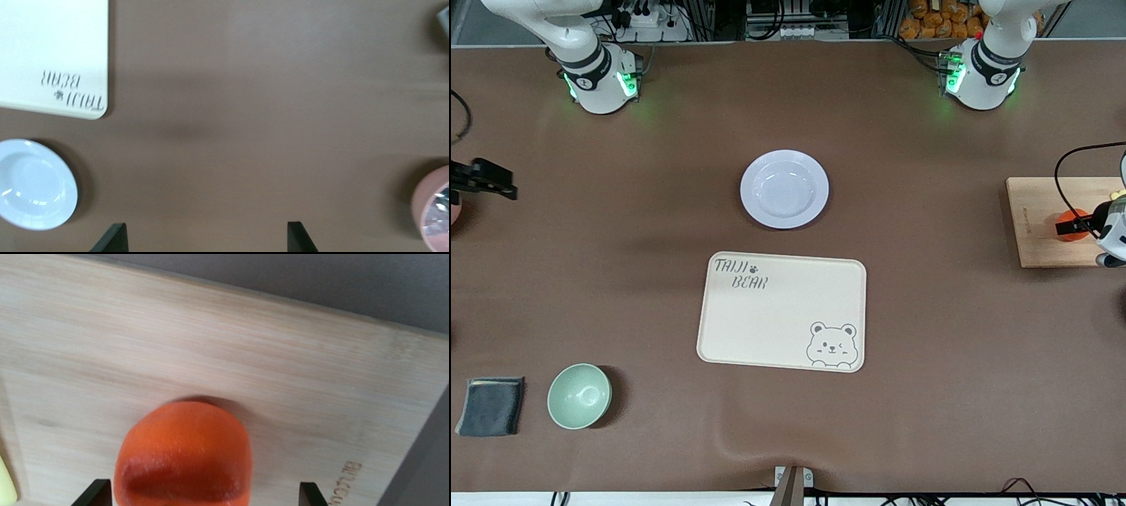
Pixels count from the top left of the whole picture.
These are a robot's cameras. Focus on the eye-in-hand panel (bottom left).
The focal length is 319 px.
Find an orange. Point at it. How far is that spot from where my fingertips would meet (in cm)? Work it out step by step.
Where the fingertips would meet: pixel (206, 499), depth: about 16.4 cm
Orange: pixel (183, 470), depth: about 14.5 cm
Forward = object depth - fingertip depth = 14.5 - 16.4 = -1.9 cm
Right of the fingertips: about -0.9 cm
Down from the fingertips: about -2.0 cm
Straight-line distance = sqrt(forward^2 + right^2 + down^2) = sqrt((-1.9)^2 + (-0.9)^2 + (-2.0)^2) = 2.9 cm
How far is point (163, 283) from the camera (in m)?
0.16
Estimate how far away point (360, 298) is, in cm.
16.3
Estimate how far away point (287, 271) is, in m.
0.16
